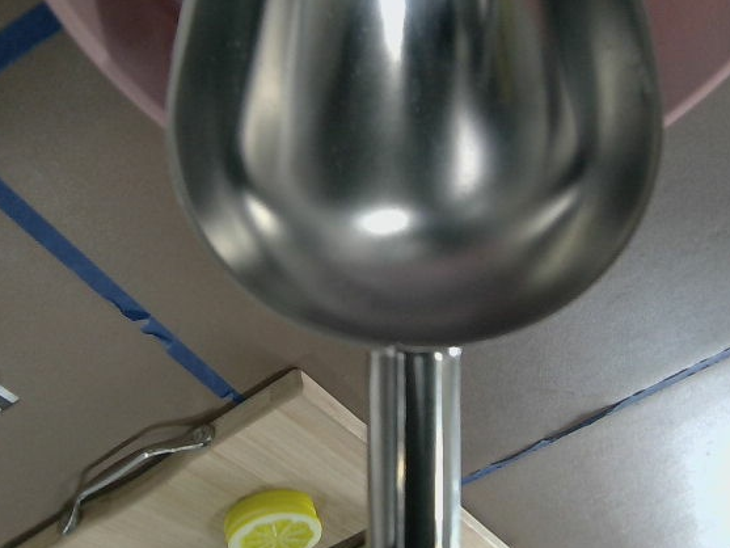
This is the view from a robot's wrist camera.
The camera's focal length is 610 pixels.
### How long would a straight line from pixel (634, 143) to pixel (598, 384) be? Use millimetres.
354

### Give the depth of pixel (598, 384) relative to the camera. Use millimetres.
420

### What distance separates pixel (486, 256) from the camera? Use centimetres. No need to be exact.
9

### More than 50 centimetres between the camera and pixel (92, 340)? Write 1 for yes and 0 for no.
0

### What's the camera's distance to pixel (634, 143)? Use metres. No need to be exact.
0.10

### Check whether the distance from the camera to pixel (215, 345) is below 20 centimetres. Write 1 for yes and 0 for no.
0

